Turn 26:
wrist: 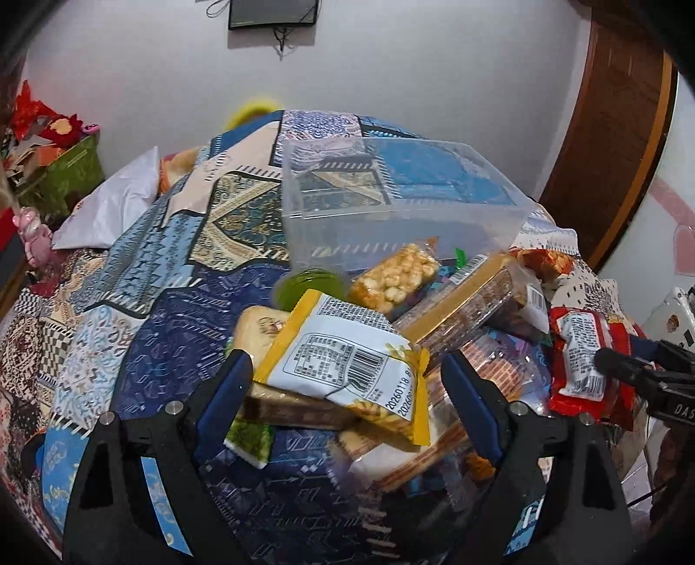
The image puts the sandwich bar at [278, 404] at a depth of 113 mm.
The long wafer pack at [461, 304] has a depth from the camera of 153 mm.
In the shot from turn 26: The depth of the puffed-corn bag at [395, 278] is 182 mm.
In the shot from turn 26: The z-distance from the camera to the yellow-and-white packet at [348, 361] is 113 mm.
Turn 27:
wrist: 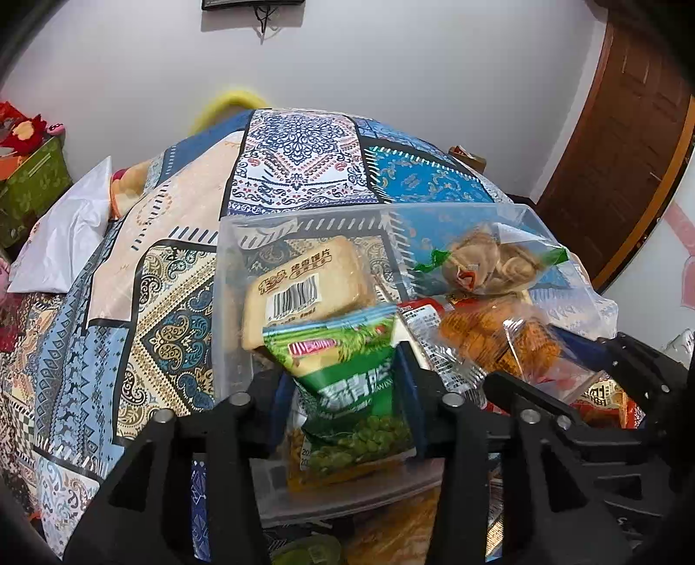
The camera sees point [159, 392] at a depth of 149 mm.
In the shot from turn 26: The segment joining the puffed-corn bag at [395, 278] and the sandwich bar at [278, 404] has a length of 112 mm.
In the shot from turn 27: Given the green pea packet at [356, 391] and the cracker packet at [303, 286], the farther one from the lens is the cracker packet.
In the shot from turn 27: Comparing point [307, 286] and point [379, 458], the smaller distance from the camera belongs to point [379, 458].
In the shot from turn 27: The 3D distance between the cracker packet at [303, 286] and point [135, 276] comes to 171 mm.
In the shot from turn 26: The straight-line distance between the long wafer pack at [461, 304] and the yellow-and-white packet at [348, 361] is 82 mm.
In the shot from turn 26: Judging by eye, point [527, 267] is 224 mm from the camera.
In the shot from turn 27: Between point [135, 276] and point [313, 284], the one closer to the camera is point [313, 284].
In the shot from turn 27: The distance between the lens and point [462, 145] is 1296 mm.
